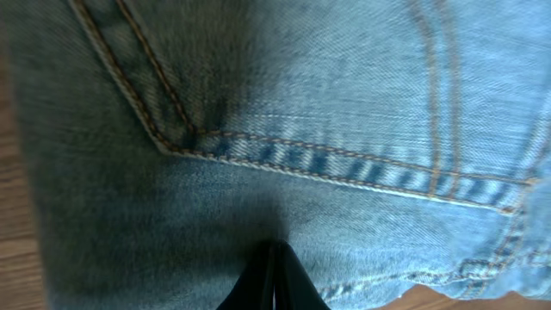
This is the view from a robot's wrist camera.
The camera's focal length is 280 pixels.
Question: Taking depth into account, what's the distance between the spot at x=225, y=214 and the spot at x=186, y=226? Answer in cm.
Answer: Around 1.3 centimeters.

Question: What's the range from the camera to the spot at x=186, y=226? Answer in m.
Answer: 0.090 meters.

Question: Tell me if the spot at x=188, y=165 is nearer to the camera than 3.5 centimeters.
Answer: no

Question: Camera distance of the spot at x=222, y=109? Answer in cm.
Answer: 8.5 centimeters from the camera.

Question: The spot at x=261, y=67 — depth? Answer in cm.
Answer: 8.4 centimeters from the camera.

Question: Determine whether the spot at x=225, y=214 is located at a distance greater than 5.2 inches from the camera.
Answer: no

